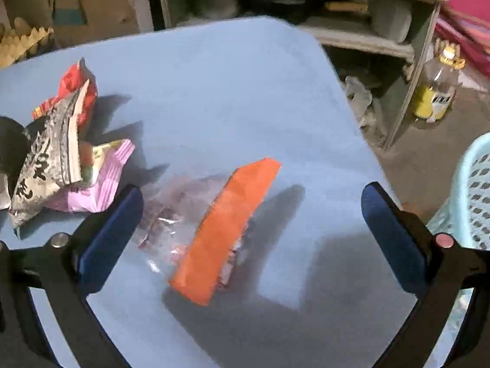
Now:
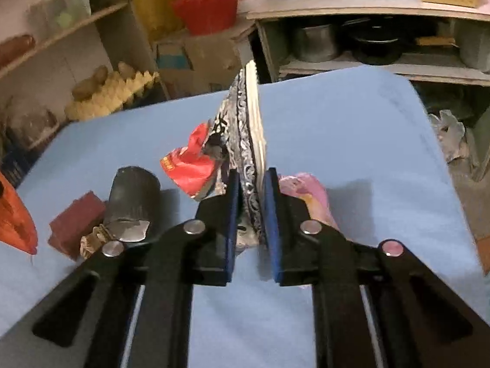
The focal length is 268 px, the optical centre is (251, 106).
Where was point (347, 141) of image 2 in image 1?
[238, 88]
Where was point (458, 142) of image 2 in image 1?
[365, 110]
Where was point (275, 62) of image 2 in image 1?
[173, 18]
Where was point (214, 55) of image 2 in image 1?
[109, 7]
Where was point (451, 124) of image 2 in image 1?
[357, 91]
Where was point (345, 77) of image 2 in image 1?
[242, 26]
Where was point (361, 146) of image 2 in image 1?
[254, 94]
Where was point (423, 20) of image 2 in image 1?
out of view
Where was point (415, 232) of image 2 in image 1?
[323, 193]
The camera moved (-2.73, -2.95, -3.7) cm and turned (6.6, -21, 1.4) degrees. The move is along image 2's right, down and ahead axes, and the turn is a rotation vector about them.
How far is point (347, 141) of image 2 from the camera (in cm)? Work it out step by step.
In image 1: (238, 88)
Lens distortion: too large to triangulate
Depth ≈ 30.6 cm
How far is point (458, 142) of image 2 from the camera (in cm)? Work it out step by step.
In image 1: (365, 110)
Lens distortion: too large to triangulate
Depth ≈ 69.7 cm
